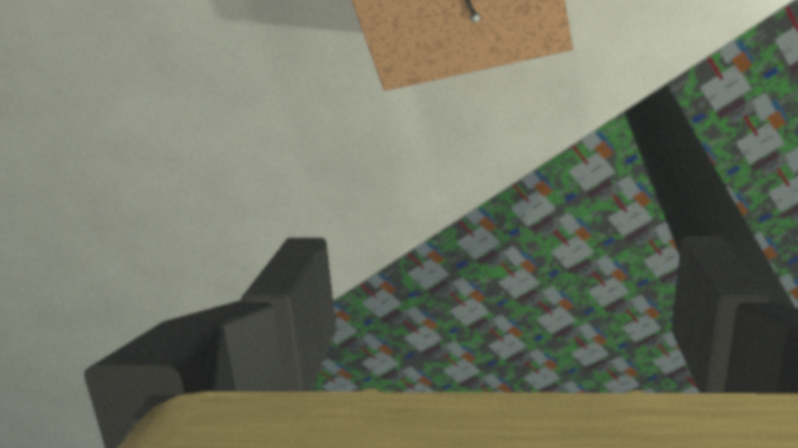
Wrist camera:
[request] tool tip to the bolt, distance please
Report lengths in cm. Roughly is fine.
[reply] 21 cm
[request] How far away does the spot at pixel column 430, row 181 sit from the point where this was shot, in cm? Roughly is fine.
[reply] 48 cm
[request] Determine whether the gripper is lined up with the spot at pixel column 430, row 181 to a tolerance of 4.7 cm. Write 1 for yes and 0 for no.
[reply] 0
